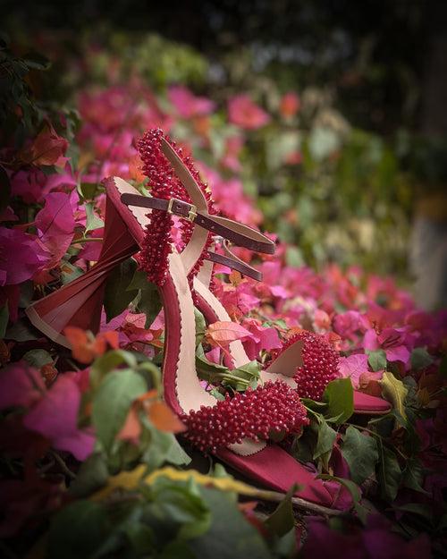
The beaded high heel sandal at pixel (174, 283) lies at roughly 0.532 m from the camera.
The toe strap at pixel (246, 417) sits 0.486 m from the camera.
The ankle strap at pixel (206, 222) is at a depth of 0.534 m.
The straight-line distance between the pink petal on ground at pixel (61, 419) and the beaded high heel sandal at pixel (174, 283) is 0.145 m.
Looking at the surface at (373, 391) and the pink petal on ground at pixel (61, 419), the one further back is the surface at (373, 391).
